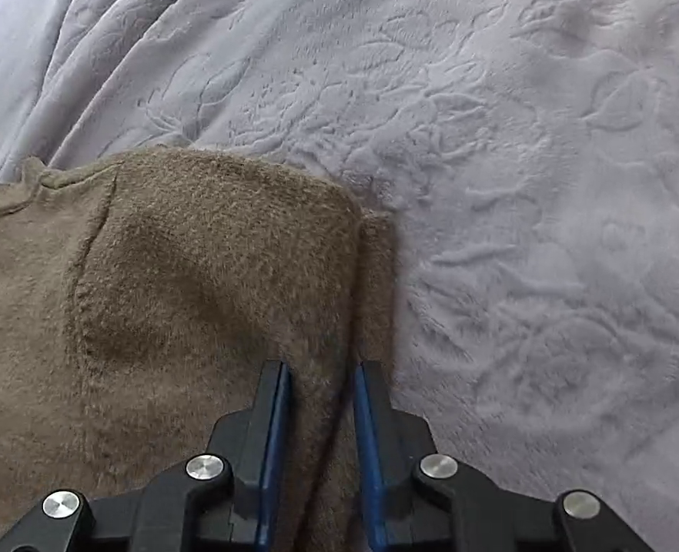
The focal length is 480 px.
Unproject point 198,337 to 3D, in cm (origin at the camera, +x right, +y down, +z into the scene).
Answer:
(-3.9, 1.7, 12.6)

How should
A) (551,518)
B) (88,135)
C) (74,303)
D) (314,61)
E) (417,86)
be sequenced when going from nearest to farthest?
1. (551,518)
2. (74,303)
3. (417,86)
4. (314,61)
5. (88,135)

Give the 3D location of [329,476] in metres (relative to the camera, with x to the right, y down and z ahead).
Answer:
(-0.002, 0.052, 0.116)

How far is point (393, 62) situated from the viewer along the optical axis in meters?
0.17

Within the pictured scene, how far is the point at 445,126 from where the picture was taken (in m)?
0.15

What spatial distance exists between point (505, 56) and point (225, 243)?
121 mm

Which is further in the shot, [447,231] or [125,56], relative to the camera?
[125,56]

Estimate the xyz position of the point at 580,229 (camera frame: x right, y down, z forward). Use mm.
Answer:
(70, -13, 125)

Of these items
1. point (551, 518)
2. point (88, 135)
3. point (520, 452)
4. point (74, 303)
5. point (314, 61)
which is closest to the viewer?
point (551, 518)

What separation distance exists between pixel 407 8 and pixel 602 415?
0.17m

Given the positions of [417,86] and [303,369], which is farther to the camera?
[417,86]

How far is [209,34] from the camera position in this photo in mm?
225

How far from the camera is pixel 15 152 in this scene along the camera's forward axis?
10.23 inches

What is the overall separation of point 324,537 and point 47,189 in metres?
0.20

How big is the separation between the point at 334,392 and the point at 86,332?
0.08m

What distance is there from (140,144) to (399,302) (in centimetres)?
16.0

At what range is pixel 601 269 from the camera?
118 mm

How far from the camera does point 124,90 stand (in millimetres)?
236

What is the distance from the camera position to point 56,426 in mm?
125

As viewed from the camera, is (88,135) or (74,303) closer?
(74,303)

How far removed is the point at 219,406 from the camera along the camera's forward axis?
0.383 ft

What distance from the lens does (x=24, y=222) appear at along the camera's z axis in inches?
7.74

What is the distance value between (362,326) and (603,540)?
0.288 ft
